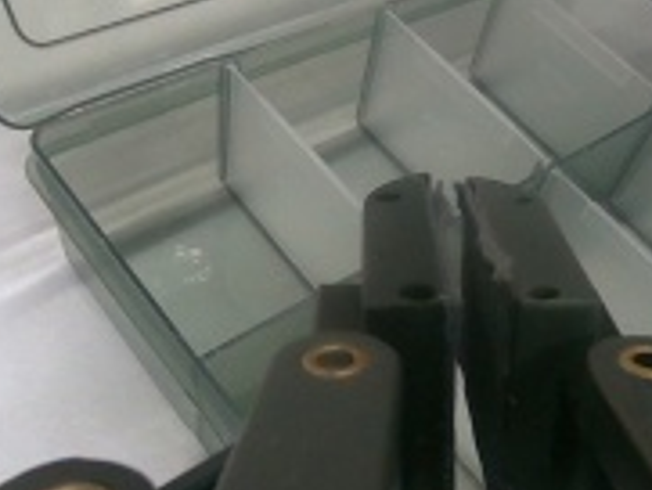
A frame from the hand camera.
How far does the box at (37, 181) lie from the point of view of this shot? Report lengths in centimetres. Approximately 16.9 centimetres.
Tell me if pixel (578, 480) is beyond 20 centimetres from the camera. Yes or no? No.
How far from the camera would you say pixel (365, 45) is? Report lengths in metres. Approximately 0.218 metres.
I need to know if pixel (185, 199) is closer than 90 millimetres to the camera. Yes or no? No.
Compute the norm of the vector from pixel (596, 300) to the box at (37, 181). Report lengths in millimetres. Approximately 124 millimetres.
